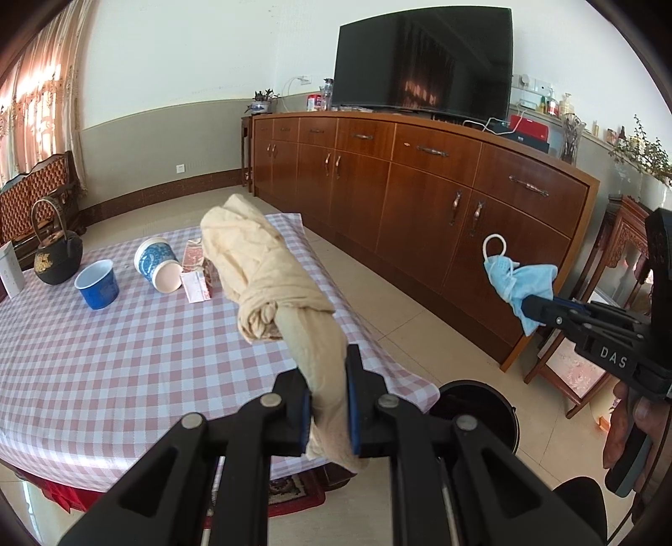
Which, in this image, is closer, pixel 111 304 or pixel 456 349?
pixel 111 304

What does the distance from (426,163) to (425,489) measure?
1003 mm

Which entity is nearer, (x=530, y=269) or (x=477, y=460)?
(x=477, y=460)

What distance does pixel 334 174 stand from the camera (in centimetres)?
126.9

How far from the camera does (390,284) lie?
1.213 meters

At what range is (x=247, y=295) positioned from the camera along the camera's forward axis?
10.5cm

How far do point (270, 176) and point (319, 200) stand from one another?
0.691 meters

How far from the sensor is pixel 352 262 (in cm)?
135.5

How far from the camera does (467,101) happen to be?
78.4 centimetres

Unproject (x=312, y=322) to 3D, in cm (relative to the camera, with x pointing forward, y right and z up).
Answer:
(10.2, -0.7, -1.4)

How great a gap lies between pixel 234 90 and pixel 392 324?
2632mm

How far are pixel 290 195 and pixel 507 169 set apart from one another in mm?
1405

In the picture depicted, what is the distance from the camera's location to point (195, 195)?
7.433ft

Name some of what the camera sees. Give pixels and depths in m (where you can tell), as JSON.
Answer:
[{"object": "blue cup", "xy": [99, 284]}, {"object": "black kettle", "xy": [57, 256]}, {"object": "checked tabletop", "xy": [126, 345], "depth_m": 0.251}, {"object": "knotted beige cloth", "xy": [269, 286], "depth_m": 0.105}, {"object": "tipped paper cup", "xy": [158, 265], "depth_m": 0.315}, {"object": "black bin", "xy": [475, 403], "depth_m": 0.507}]

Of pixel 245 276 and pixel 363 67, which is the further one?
pixel 363 67

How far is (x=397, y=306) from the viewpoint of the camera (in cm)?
108.4

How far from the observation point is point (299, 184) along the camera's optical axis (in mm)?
1570

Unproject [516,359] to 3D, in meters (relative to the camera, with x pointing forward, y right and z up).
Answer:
(0.841, 0.795, -0.310)
